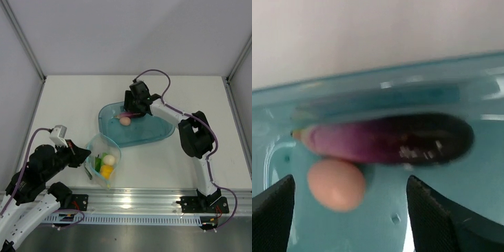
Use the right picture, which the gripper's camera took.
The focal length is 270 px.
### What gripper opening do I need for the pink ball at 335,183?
The true width of the pink ball at 335,183 is 2.1in.

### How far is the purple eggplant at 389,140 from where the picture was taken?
Along the camera's viewing axis, the purple eggplant at 389,140 is 8.6in out.

